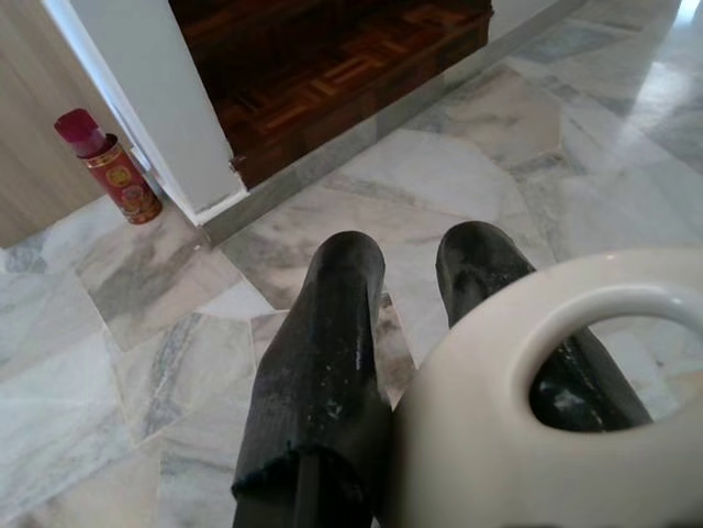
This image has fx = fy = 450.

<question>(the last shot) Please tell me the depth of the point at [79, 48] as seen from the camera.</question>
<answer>around 101.9 centimeters</answer>
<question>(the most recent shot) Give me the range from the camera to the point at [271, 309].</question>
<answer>around 101.7 centimeters</answer>
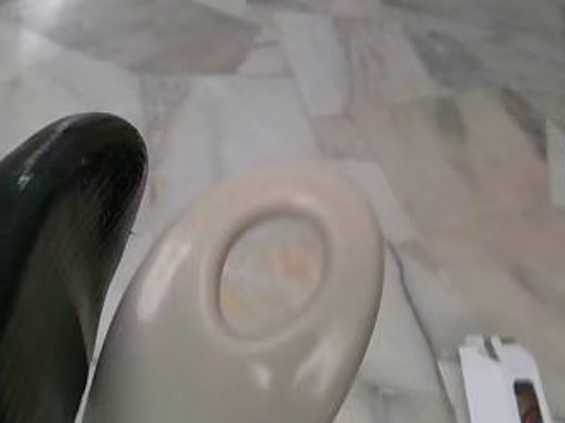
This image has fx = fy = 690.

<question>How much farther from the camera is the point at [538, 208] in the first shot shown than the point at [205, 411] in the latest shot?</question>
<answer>101.2 centimeters</answer>
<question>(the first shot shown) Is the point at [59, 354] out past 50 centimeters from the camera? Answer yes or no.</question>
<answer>yes</answer>
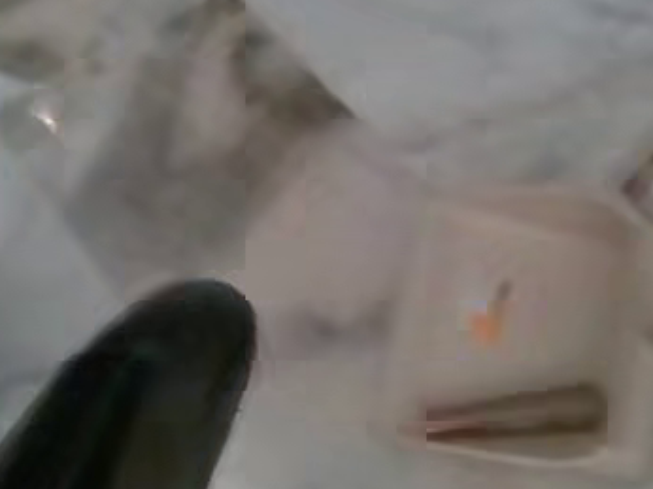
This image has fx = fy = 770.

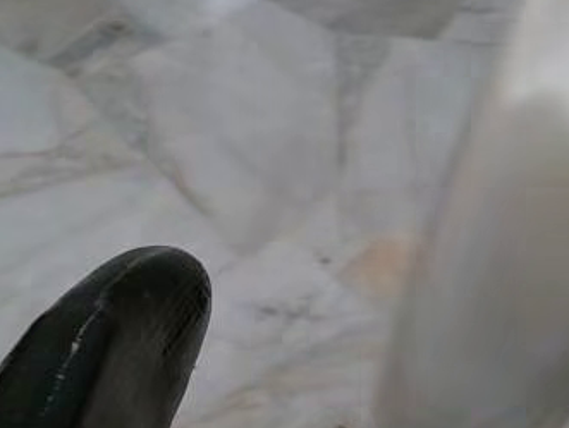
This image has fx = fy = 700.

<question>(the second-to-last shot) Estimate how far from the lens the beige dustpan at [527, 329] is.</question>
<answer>around 76.0 centimeters</answer>
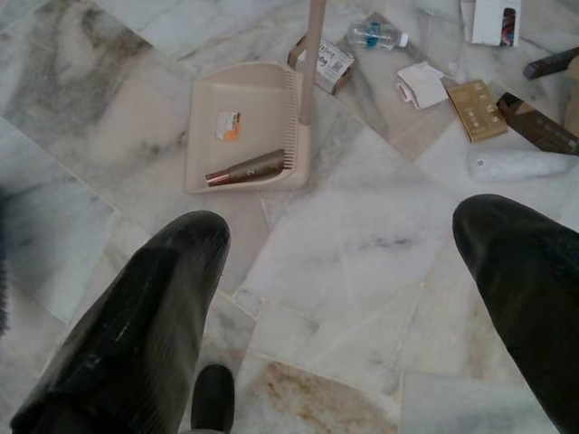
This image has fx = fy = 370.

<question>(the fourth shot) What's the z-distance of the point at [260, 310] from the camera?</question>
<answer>around 94.7 centimeters</answer>
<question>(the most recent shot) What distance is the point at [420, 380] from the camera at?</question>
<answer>around 71.2 centimeters</answer>
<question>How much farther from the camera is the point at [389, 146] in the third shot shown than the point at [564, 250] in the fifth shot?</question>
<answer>79.8 centimeters</answer>
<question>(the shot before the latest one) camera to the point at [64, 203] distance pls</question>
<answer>around 101.9 centimeters</answer>
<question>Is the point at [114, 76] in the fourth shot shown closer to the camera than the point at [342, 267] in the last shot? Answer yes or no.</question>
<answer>no</answer>
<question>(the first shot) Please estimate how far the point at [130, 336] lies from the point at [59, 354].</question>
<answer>around 17.3 centimeters</answer>
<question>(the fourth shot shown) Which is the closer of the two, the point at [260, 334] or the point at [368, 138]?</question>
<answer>the point at [260, 334]</answer>
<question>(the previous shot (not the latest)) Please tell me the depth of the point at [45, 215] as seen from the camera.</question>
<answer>around 100.3 centimeters</answer>
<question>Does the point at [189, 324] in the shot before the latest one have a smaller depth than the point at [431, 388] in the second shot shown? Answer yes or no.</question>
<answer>yes</answer>
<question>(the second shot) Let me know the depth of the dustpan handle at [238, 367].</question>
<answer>around 7.7 centimeters</answer>
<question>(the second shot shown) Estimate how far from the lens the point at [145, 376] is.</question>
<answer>around 8.0 centimeters</answer>
